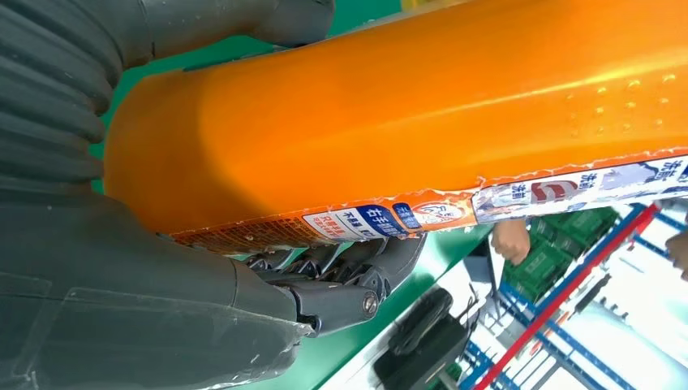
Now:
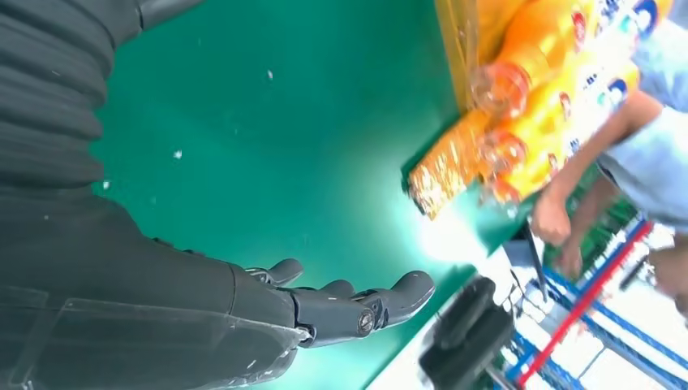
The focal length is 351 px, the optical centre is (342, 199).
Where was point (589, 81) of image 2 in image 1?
hidden
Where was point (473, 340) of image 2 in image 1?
[426, 349]
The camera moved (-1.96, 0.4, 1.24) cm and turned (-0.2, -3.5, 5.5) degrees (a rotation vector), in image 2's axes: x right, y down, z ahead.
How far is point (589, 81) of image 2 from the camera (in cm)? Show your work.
In image 1: hidden, so can't triangulate
Depth by eye ≈ 42.3 cm
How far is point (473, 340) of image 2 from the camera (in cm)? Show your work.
In image 1: (426, 349)
Lens distortion: small
Corrected for the turn = (426, 349) rotated by (0.2, 3.5, -5.5) degrees = (463, 340)
Shift in x = 463 − 473 = -10 px
Pixels from centre = 463 − 342 = 121 px
Depth = (focal length × move right − pixels from centre × move ahead) / shift = (351 × (-1.96) − 121 × 1.24) / (-10) = (-687.96 − 150.04) / (-10) = -838 / (-10) = 83.8 cm
